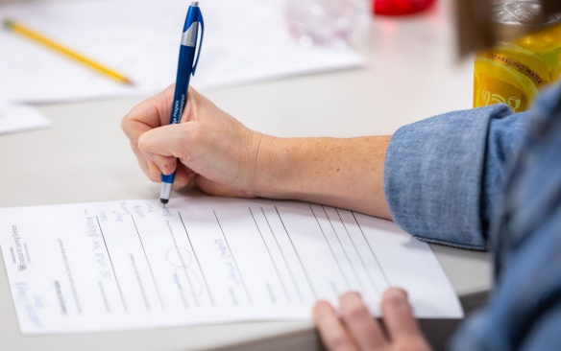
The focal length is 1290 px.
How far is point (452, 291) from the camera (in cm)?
77.0
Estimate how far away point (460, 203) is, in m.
0.796
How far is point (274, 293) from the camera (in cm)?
77.1
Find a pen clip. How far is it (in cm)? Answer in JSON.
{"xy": [200, 41], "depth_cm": 87.5}
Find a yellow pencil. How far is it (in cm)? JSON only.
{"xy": [64, 51], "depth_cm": 109.5}
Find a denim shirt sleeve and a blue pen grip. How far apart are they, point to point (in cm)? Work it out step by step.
Denim shirt sleeve: at (451, 174), depth ≈ 79.8 cm
Blue pen grip: at (181, 92), depth ≈ 86.9 cm
Difference across the image ≈ 18.2 cm
Depth difference = 86.9 − 79.8 = 7.1 cm
Distance = √(difference across the image² + depth difference²) = √(18.2² + 7.1²) = 19.5 cm
